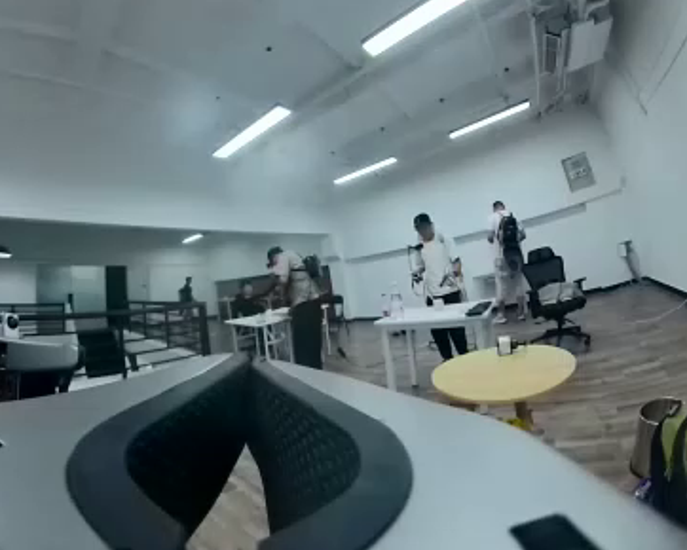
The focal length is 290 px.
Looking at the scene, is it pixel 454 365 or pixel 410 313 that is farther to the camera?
pixel 410 313

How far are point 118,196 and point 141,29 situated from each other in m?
2.38

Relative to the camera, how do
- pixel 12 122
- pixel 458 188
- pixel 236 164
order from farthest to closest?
1. pixel 458 188
2. pixel 236 164
3. pixel 12 122

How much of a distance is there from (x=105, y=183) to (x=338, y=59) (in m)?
3.70

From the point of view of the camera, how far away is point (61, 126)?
2.27 metres

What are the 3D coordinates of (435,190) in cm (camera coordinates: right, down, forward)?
(194.1, -163.9, 585.7)

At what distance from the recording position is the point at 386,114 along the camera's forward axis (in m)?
4.31

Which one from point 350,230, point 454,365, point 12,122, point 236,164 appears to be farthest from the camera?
point 350,230

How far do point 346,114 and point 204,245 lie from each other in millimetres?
7231

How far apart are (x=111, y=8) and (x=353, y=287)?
22.976ft

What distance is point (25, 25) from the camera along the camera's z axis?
89.6 cm

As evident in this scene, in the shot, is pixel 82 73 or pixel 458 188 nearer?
pixel 82 73

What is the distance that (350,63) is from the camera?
10.061ft

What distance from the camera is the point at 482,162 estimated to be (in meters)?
5.29

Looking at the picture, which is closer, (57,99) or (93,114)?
(57,99)

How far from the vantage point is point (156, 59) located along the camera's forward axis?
2113mm

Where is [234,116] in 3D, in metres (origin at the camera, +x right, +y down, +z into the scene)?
(-1.544, -2.355, 3.583)

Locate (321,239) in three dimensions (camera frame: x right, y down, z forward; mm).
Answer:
(-533, -875, 7299)

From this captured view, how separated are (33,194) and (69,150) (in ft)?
2.71

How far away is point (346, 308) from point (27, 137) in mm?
7288

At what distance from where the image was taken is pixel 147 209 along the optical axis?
3.46m

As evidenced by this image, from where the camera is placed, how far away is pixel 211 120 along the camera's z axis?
11.572 feet

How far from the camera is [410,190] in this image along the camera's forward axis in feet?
20.11
